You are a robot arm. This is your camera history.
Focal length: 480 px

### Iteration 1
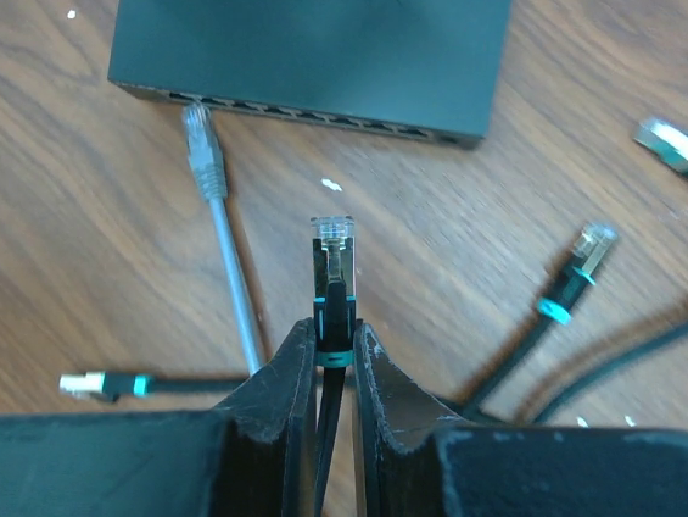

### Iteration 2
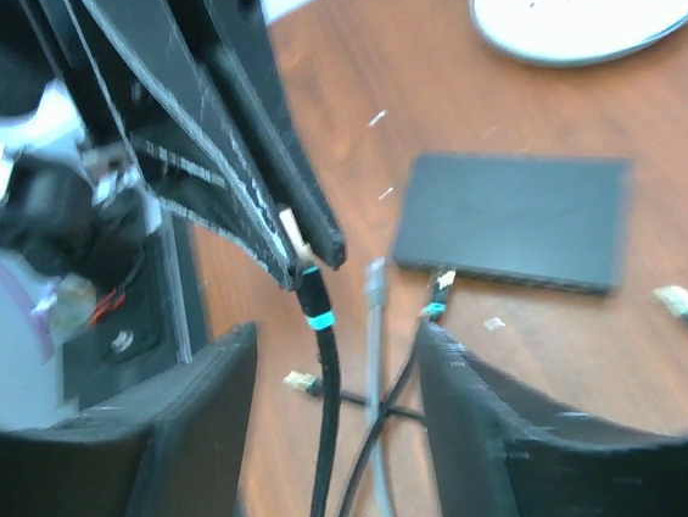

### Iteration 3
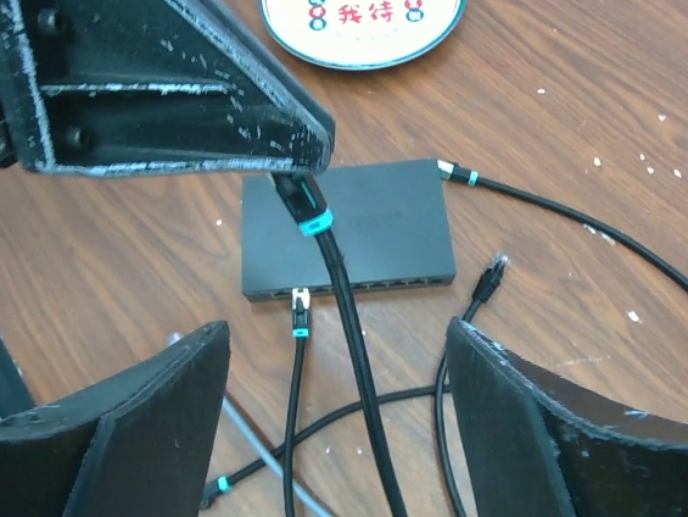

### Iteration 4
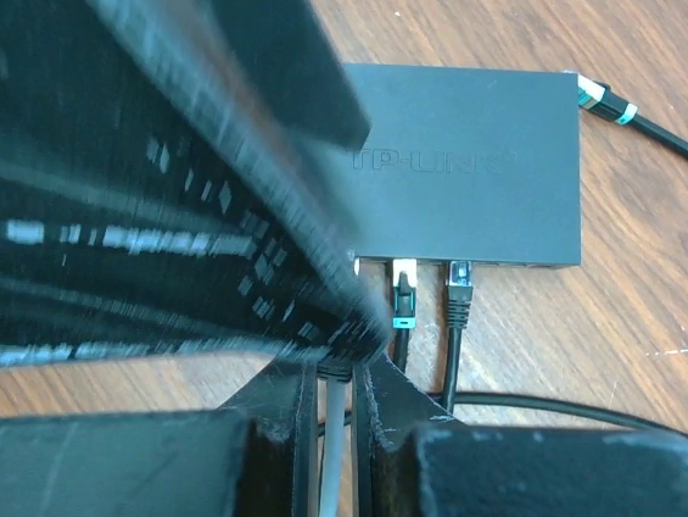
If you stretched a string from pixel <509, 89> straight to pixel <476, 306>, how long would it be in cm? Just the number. 11.3
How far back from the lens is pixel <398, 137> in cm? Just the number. 24.2
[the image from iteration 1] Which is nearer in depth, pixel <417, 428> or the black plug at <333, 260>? pixel <417, 428>
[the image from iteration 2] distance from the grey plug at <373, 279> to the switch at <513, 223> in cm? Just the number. 11.8
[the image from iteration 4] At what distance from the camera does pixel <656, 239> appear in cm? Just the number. 26.4
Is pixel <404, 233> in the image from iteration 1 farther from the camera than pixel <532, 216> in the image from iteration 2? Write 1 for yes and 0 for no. 0
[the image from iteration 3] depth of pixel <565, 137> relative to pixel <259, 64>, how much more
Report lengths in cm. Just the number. 28.1
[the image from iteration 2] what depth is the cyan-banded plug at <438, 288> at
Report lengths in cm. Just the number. 36.0
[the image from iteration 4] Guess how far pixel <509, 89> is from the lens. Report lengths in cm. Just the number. 24.6
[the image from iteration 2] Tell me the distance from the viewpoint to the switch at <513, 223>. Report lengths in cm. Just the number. 35.5
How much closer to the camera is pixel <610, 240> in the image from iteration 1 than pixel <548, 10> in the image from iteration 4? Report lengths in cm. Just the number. 7.5
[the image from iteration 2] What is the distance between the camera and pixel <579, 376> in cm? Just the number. 32.0
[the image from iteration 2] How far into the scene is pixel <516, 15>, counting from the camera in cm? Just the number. 46.1
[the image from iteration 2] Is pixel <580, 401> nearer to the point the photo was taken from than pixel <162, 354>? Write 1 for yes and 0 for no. 1
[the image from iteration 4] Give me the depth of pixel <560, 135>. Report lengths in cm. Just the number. 24.4
